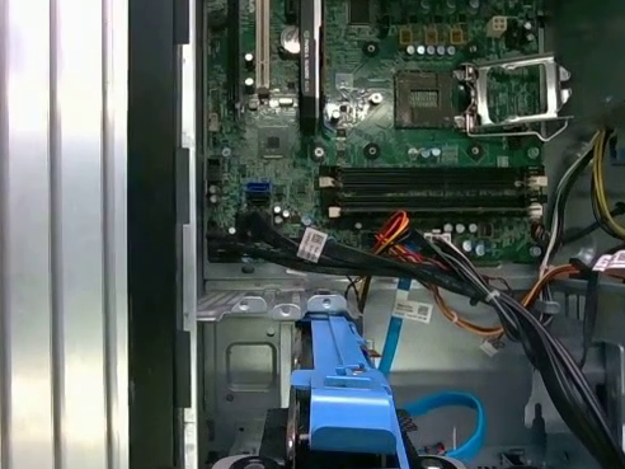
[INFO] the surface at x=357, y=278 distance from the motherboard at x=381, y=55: 0.169 metres
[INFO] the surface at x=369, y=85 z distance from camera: 0.368 metres
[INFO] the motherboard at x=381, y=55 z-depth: 0.369 metres
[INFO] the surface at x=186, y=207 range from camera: 0.209 metres
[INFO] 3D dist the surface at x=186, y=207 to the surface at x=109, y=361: 0.224 metres
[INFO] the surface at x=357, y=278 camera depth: 0.313 metres
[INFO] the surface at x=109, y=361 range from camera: 0.377 metres
